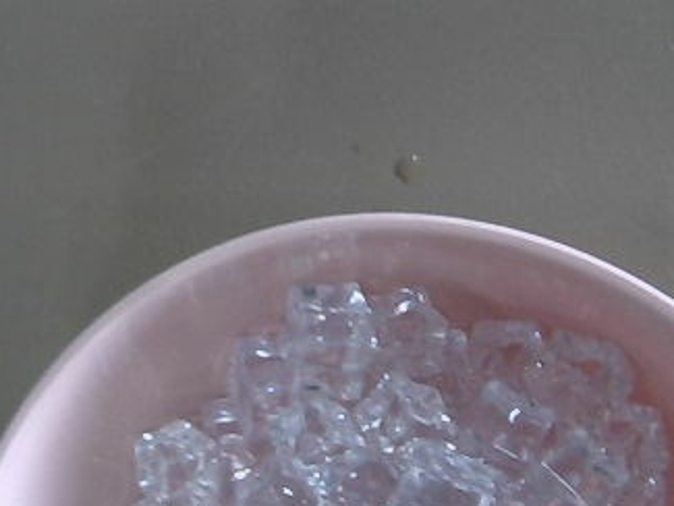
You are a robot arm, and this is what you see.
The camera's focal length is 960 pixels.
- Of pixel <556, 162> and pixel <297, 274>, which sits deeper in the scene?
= pixel <556, 162>
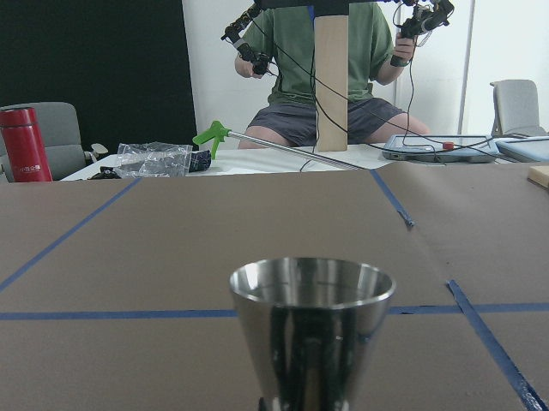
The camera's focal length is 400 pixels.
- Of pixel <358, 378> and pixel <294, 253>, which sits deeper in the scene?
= pixel <294, 253>
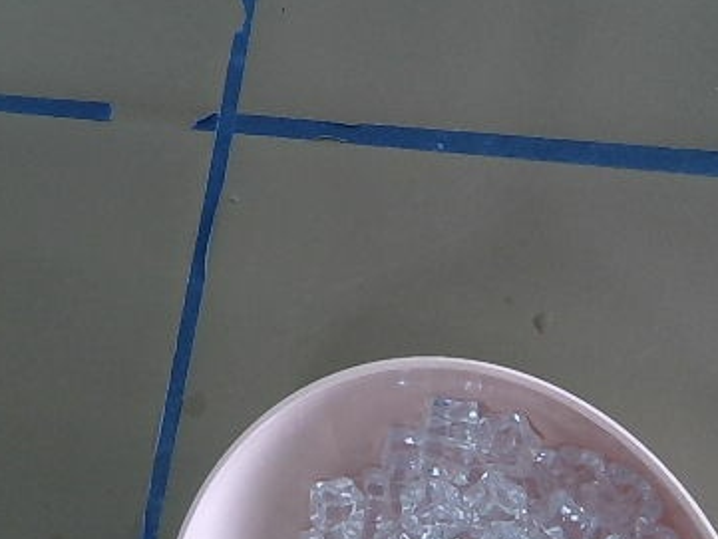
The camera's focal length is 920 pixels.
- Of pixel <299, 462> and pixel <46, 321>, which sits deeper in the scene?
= pixel <46, 321>
